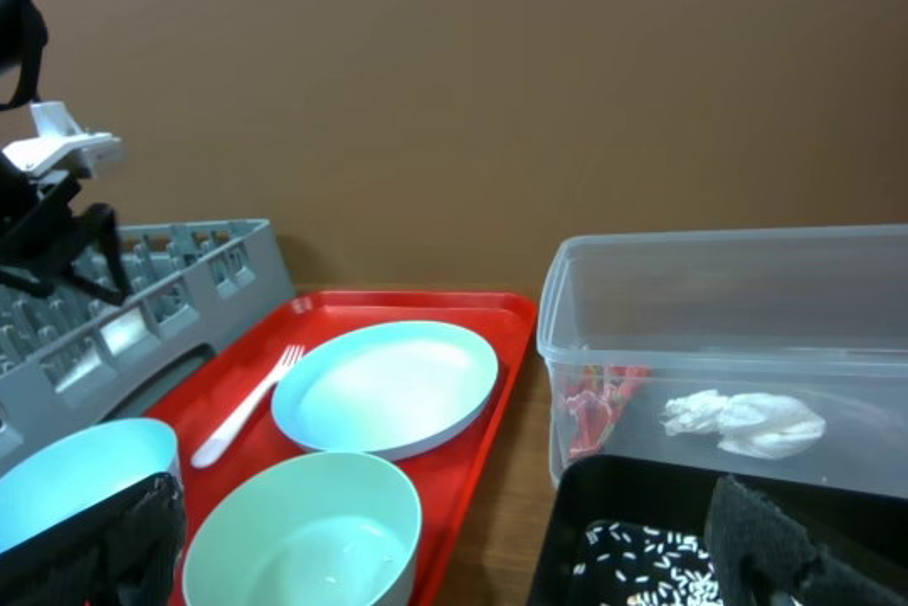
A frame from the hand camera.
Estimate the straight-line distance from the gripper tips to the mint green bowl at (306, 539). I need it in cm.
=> 26.0cm.
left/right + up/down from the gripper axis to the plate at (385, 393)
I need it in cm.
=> Left by 5.2cm / down by 19.0cm.
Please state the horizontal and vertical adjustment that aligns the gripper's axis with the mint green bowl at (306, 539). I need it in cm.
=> Left by 8.2cm / down by 18.8cm.
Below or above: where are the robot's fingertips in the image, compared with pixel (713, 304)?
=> Below.
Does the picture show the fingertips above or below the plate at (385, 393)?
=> Below.
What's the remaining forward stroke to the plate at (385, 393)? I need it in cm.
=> 31.5cm.
